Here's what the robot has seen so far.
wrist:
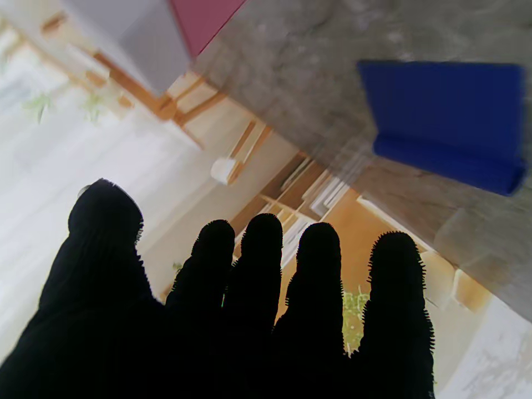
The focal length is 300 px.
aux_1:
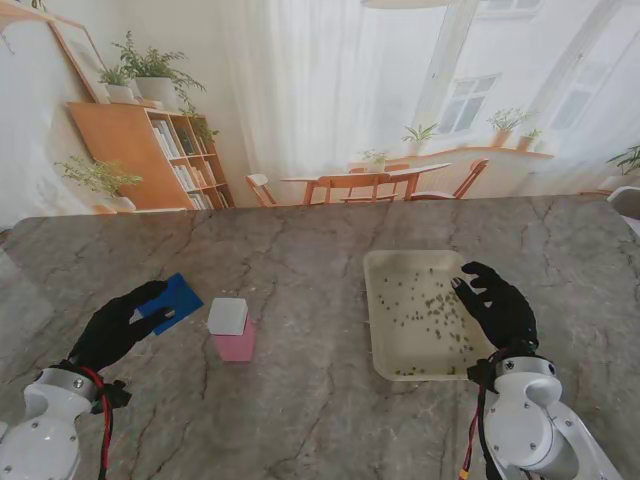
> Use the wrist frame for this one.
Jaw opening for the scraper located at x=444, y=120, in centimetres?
10.8
